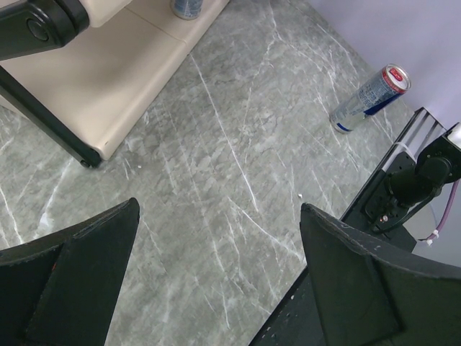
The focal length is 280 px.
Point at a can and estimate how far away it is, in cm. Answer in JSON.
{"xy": [391, 82], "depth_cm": 42.3}
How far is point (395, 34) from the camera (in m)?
0.62
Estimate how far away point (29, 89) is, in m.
0.33
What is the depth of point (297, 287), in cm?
38.4
